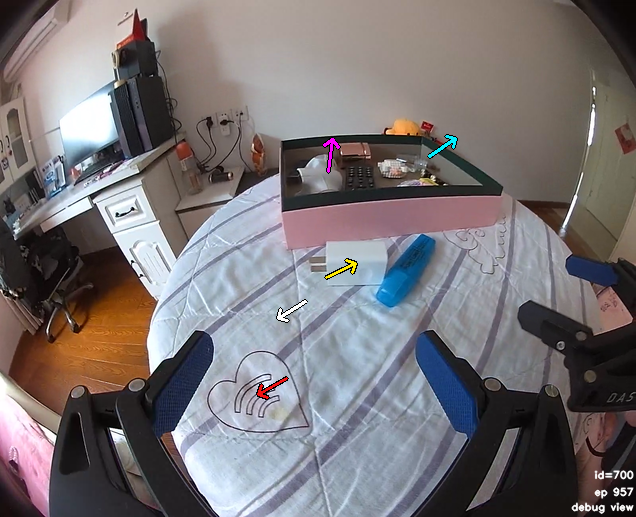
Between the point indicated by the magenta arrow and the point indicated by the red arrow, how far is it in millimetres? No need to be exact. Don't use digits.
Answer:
Four hundred two millimetres
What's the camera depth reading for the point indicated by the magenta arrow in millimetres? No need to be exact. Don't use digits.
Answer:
Three hundred ninety-five millimetres
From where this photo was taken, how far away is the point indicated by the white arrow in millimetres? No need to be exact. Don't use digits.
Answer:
One hundred eighty-eight millimetres
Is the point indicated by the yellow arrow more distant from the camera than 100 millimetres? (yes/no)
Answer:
Yes
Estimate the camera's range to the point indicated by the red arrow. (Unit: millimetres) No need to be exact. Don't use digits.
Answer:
One hundred forty-two millimetres
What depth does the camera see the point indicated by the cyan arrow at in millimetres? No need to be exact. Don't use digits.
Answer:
One thousand two hundred forty-seven millimetres
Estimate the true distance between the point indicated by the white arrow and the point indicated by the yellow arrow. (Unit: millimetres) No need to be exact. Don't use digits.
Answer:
Seventy-four millimetres
